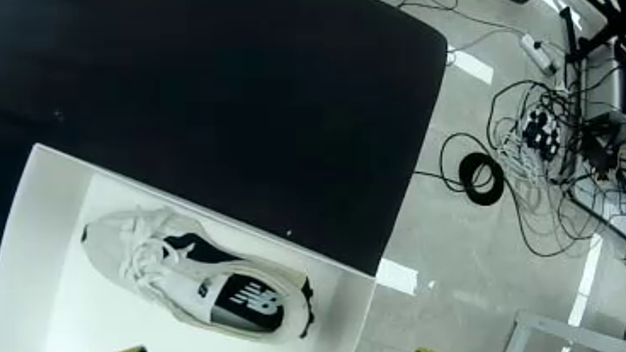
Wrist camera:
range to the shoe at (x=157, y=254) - 37.2 centimetres
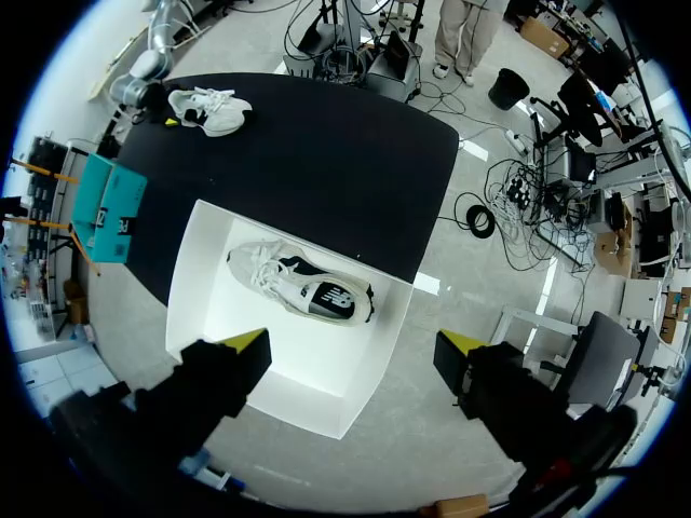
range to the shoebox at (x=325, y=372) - 44.2 centimetres
